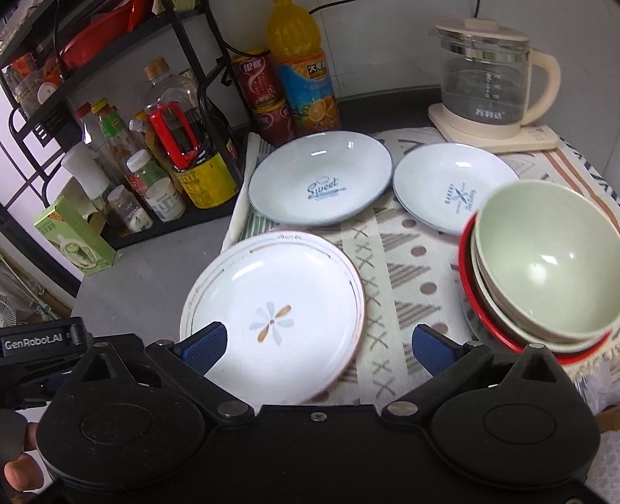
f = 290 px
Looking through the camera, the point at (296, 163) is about 43 cm away.
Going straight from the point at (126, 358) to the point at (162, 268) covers 37 cm.
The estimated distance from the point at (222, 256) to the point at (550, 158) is 52 cm.
